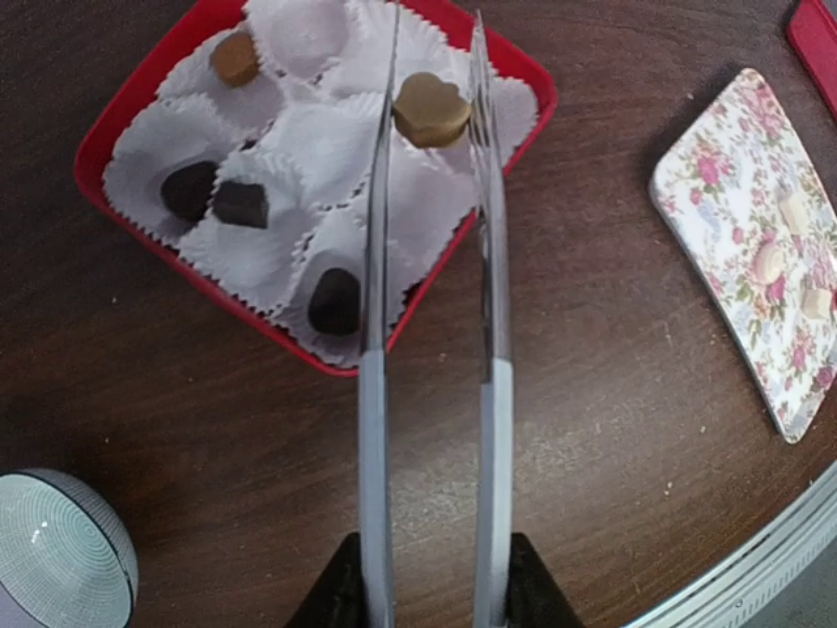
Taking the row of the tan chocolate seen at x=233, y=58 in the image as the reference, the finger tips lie below it.
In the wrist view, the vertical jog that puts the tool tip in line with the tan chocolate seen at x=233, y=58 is 142 millimeters up.
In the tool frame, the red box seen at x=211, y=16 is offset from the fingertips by 120 millimeters left, 166 millimeters up and 164 millimeters forward.
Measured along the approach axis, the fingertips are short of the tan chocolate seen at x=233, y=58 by 177 millimeters.
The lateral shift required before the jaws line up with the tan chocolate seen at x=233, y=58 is 112 millimeters left.
